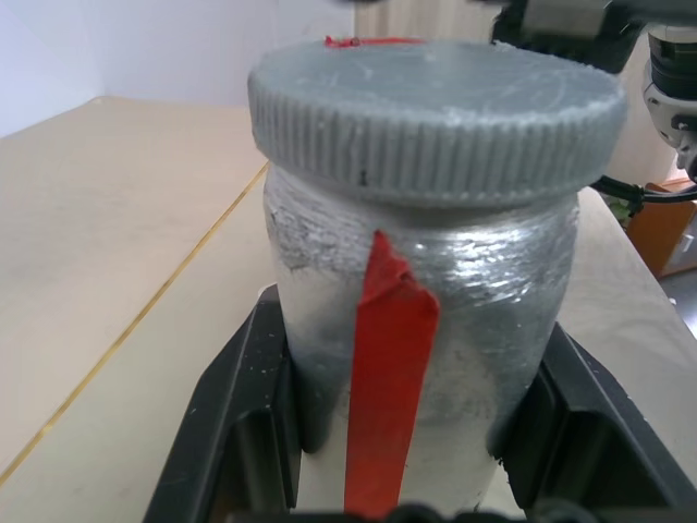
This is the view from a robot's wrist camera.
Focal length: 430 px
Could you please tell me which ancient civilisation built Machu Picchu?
The Inca
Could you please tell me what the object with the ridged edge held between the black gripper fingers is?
A jar with a screw-on lid
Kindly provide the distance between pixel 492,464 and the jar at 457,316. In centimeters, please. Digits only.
3.6
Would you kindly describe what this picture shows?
A black gripper holds a silvery container with a grey ridged lid and a strip of red tape, above a pale surface with a thin yellow line.
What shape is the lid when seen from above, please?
Round
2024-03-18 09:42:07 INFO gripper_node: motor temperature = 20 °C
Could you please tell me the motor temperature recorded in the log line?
The recorded motor temperature is 20 °C.
